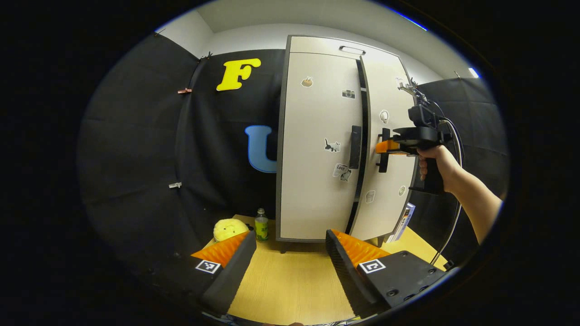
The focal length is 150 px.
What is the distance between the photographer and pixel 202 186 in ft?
2.829

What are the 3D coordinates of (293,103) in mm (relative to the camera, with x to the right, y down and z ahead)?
(14, -217, 417)

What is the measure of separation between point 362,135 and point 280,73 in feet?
2.390

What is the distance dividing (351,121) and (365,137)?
73 millimetres

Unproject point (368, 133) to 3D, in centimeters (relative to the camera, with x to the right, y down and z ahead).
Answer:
(24.4, -10.8, 39.0)

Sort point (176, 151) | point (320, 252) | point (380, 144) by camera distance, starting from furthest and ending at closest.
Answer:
point (176, 151), point (320, 252), point (380, 144)

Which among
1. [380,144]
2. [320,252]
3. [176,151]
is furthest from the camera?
[176,151]

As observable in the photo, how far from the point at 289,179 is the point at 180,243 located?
38.78 inches

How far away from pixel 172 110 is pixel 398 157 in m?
1.255

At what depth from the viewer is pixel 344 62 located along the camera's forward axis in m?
0.380

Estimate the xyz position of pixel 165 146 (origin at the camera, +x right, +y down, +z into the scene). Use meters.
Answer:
(-0.785, -0.127, 0.666)

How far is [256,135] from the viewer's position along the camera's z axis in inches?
32.54

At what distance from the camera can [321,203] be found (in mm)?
471

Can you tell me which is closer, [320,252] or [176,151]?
[320,252]

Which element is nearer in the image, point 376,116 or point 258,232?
point 376,116

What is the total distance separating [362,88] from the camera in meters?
0.391

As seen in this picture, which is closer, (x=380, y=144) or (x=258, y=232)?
(x=380, y=144)

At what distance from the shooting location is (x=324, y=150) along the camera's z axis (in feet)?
1.436

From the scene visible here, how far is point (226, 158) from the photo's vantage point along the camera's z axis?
851 mm

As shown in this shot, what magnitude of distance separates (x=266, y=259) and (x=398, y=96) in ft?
3.098

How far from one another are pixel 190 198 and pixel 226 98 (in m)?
0.835

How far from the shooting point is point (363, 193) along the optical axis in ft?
1.428

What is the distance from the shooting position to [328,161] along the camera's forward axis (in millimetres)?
443
